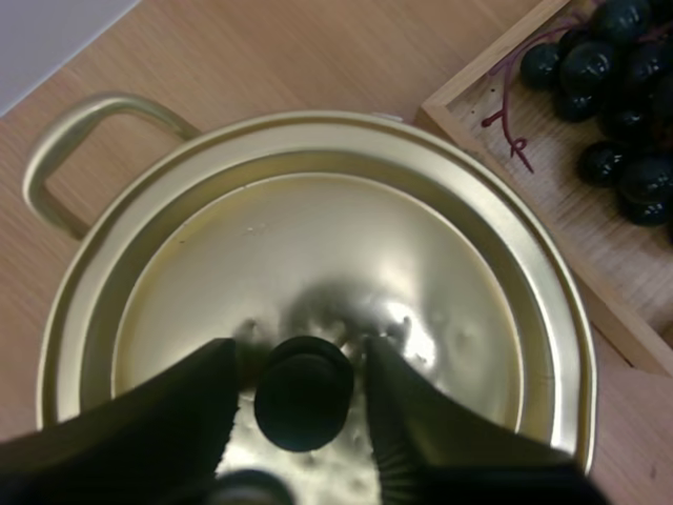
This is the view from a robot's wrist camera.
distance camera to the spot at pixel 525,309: 5.1 in
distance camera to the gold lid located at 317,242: 5.3 in
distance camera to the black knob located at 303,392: 4.1 in
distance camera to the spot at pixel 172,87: 8.4 in
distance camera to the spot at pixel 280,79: 8.4 in
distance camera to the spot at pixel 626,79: 6.5 in
